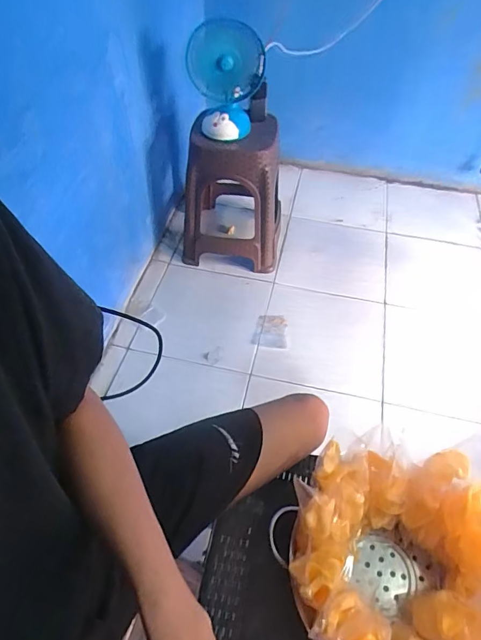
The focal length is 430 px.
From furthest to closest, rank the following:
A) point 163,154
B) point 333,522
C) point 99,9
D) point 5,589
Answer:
point 163,154 > point 99,9 > point 333,522 > point 5,589

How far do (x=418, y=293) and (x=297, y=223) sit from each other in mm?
566

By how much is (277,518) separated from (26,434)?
1.367ft

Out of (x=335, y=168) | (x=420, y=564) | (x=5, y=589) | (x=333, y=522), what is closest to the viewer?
(x=5, y=589)

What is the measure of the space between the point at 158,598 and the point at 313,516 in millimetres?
265

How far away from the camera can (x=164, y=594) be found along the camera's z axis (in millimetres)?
318

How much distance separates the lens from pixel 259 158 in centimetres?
128.6

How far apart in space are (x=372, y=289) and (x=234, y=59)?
34.29 inches

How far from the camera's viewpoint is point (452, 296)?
62.01 inches

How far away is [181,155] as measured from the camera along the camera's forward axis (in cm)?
146.2

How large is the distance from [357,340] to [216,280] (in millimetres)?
546

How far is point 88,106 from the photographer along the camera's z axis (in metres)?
1.11

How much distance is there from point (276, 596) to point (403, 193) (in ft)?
5.74

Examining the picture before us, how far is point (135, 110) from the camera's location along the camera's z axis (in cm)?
130.3

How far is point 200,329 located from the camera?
146.3 cm

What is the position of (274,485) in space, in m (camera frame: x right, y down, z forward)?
(0.054, 0.268, 0.692)

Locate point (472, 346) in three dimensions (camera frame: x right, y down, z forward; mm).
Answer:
(785, 90, 1451)

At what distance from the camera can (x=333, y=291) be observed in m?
1.55

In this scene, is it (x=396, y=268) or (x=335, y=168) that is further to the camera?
(x=335, y=168)

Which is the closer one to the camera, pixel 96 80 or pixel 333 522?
pixel 333 522

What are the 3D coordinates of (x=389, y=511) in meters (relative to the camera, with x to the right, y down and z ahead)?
(0.206, 0.264, 0.592)

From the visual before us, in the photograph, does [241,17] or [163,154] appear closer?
[241,17]

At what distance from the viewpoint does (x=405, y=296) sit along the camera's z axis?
1.54 m
